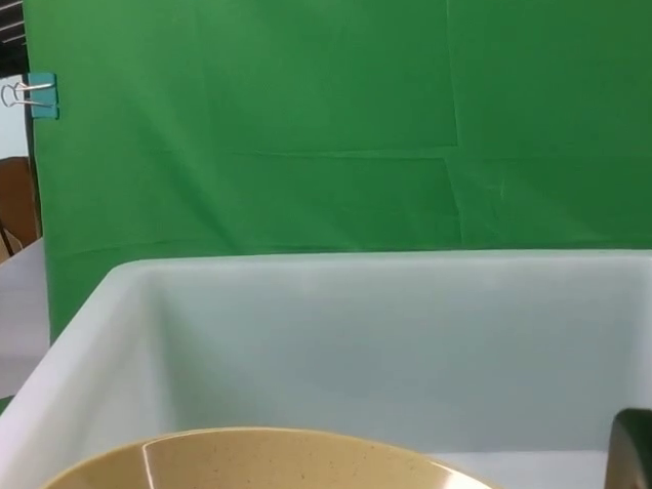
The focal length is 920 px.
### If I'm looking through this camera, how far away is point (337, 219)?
About 27.5 inches

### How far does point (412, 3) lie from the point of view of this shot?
About 25.3 inches

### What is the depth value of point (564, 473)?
About 25.7 inches

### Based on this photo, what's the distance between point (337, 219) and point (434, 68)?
About 5.3 inches

